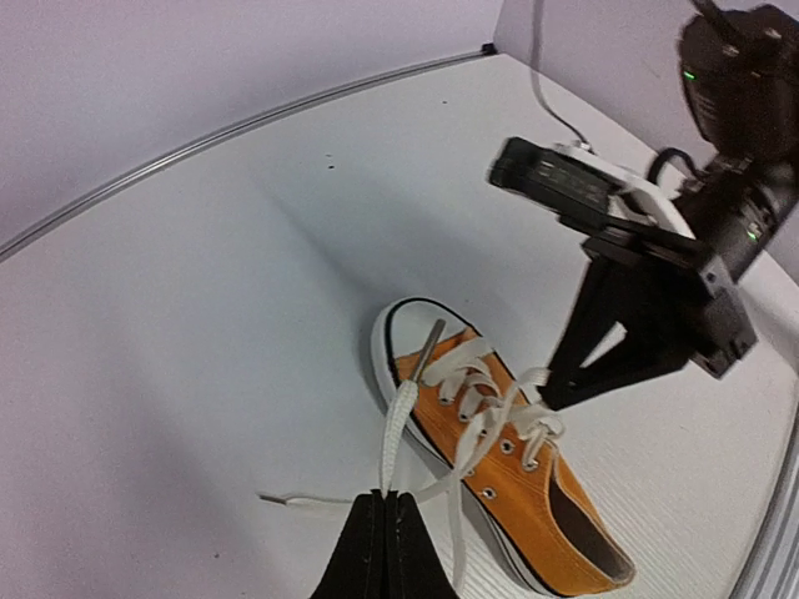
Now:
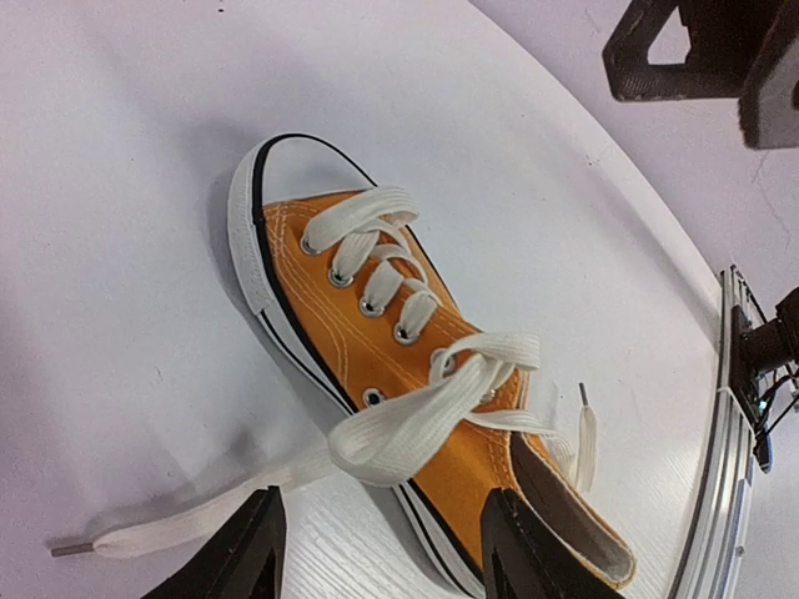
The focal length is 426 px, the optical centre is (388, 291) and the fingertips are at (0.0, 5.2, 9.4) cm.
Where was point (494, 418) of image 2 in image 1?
[533, 478]
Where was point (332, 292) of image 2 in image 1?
[441, 409]
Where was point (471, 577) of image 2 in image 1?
[536, 582]
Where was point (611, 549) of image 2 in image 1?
[621, 562]
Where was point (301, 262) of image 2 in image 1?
[420, 392]
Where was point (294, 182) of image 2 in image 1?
[412, 337]
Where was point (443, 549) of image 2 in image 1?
[517, 562]
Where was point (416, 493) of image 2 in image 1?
[498, 526]
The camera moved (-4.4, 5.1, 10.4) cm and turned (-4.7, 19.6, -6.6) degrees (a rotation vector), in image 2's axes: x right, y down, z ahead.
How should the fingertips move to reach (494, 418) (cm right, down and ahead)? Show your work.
Match in image 1: (533, 478)
Lens distortion: too large to triangulate
Depth ≈ 13.9 cm
Right of the camera ≈ 3.6 cm
Down from the camera ≈ 4.3 cm
Offset = (right, down, depth) − fingertips = (3.6, 4.3, 13.9) − (0.0, 5.2, 9.4) = (3.6, -0.9, 4.5) cm
Would the fingertips close on that exact spot? no
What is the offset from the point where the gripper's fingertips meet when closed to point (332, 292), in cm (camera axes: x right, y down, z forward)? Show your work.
Match in image 1: (441, 409)
Lens distortion: small
Without the rotation = (441, 409) rotated by (4.7, -19.6, 6.6) degrees = (282, 371)
Parallax in y = 371 − 292 = 79 px
Pixels from centre = 371 − 291 = 80 px
Depth = (focal length × move down − pixels from centre × move ahead) ÷ parallax = (426 × 5.1 − 80 × 10.4) ÷ 79 = (2172.6 − 832) ÷ 79 = 1340.6 ÷ 79 = 17.0 cm
Right of the camera = (x − centre x) × depth ÷ focal length = (332 − 388) × 17.0 ÷ 426 = -2.2 cm
Down from the camera = (y − centre y) × depth ÷ focal length = (292 − 291) × 17.0 ÷ 426 = 0.0 cm
Offset = (right, down, depth) − fingertips = (-2.2, 0.0, 17.0) − (0.0, 5.2, 9.4) = (-2.2, -5.2, 7.6) cm
Would the fingertips close on that exact spot? no
